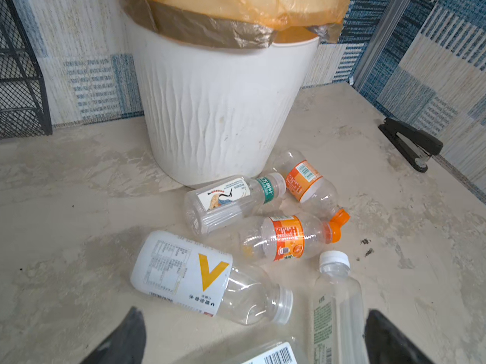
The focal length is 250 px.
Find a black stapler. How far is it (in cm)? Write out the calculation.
Position in the image: (414, 142)
Endpoints: (384, 122), (430, 156)
Size in the image = √((430 − 384)² + (156 − 122)²) = 57 px
Actual size ≈ 13.1 cm
Distance from the camera = focal length × actual size / size in the image = 250 × 13.1 / 57 = 57.5 cm
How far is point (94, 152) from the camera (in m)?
0.421
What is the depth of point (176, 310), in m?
0.307
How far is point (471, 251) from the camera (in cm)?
47.3
